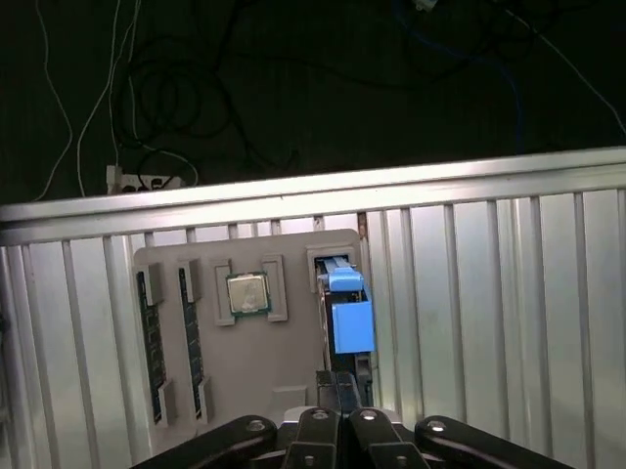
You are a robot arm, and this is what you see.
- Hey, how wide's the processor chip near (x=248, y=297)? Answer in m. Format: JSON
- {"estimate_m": 0.035}
